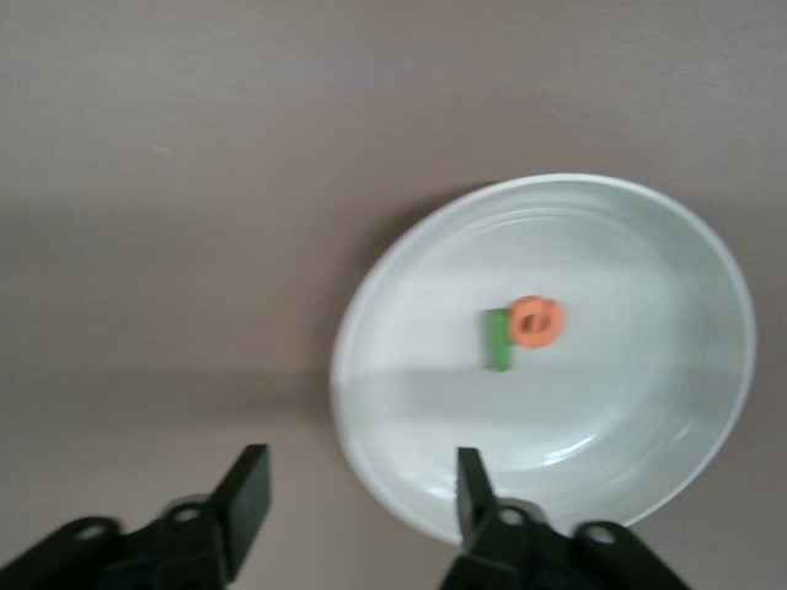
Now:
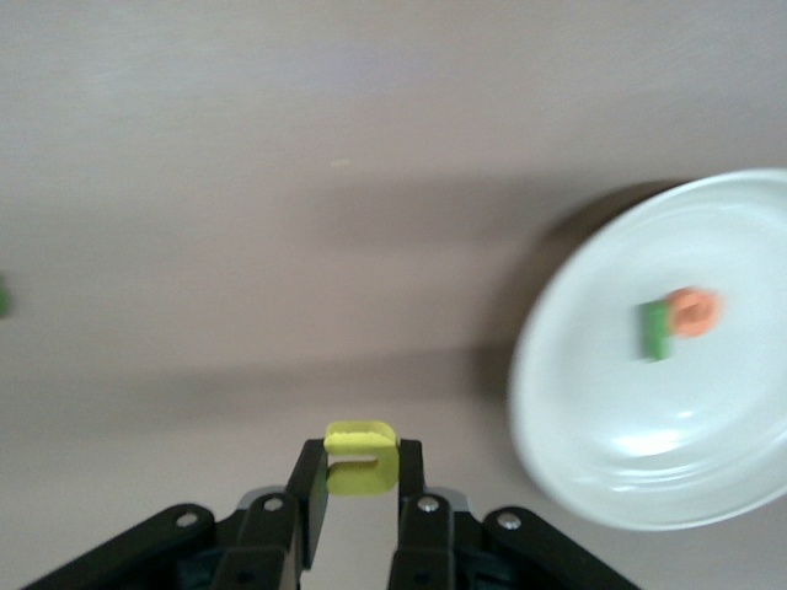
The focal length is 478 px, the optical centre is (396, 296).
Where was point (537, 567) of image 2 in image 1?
on the gripper
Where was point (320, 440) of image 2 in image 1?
on the gripper
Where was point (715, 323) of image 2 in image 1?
[565, 335]
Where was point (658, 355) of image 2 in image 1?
[502, 366]
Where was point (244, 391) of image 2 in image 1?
[76, 381]
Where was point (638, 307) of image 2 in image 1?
[482, 313]
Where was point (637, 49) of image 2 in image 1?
[461, 46]
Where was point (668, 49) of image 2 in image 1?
[493, 47]
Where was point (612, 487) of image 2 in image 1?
hidden
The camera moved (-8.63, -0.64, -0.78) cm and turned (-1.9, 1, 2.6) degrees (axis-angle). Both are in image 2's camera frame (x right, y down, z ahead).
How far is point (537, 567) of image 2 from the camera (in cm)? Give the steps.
Match in image 1: it moves with the camera, so can't triangulate
Estimated depth ≈ 9.5 cm
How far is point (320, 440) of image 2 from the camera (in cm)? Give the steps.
Match in image 1: it moves with the camera, so can't triangulate
Estimated depth ≈ 15.7 cm
